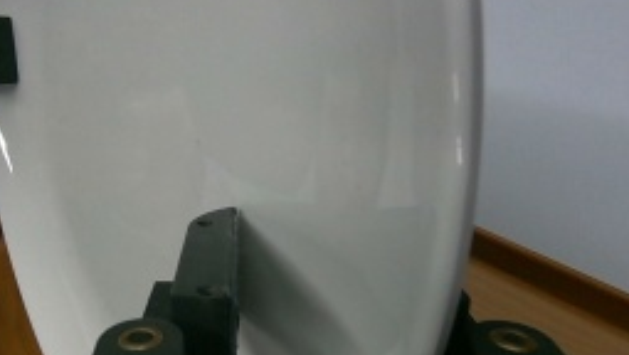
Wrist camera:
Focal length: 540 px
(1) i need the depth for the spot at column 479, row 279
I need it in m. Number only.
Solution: 0.211
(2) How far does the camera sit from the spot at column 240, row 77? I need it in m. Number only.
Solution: 0.104
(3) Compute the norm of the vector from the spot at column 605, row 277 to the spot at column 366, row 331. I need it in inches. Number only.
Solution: 6.2
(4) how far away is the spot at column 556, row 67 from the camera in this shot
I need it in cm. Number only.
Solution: 27.1
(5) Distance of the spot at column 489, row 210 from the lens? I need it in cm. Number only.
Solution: 23.4
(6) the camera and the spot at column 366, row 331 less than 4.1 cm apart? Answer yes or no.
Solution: no
